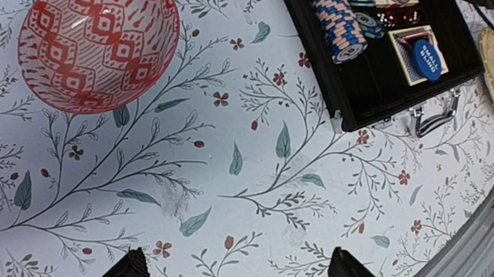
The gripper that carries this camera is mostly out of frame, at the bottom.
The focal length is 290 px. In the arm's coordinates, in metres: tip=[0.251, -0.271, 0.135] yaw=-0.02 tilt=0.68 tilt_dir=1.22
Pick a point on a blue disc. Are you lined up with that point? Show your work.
Blue disc: pixel (426, 61)
Spot straight below the gripper: (197, 217)
Offset right in the image ≈ 0.238 m
Offset up in the image ≈ 0.147 m
Image right, in the arm's axes = (cos(yaw), sin(yaw)) = (cos(-0.02), sin(-0.02)) = (1.000, -0.020)
Image up, in the arm's axes = (-sin(yaw), cos(yaw)) = (0.020, 1.000)
Move = offset right · image right + offset up · image up = 0.238 · (1.000, -0.020) + 0.147 · (0.020, 1.000) = (0.241, 0.142) m
New position = tip + move = (0.251, -0.271) + (0.241, 0.142) = (0.492, -0.129) m
Distance to move = √(0.241² + 0.142²) = 0.280 m
Lined up (within 0.02 m)? 0.280 ≥ 0.02, so no
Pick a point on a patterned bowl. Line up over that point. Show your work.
Patterned bowl: pixel (98, 37)
Spot straight below the gripper: (197, 217)
Offset right in the image ≈ -0.089 m
Offset up in the image ≈ 0.143 m
Image right, in the arm's axes = (cos(yaw), sin(yaw)) = (cos(-0.02), sin(-0.02)) = (1.000, -0.020)
Image up, in the arm's axes = (-sin(yaw), cos(yaw)) = (0.020, 1.000)
Move = offset right · image right + offset up · image up = -0.089 · (1.000, -0.020) + 0.143 · (0.020, 1.000) = (-0.086, 0.145) m
New position = tip + move = (0.251, -0.271) + (-0.086, 0.145) = (0.165, -0.126) m
Distance to move = √((-0.086)² + 0.145²) = 0.169 m
Lined up before moving (within 0.02 m)? 0.169 ≥ 0.02, so no
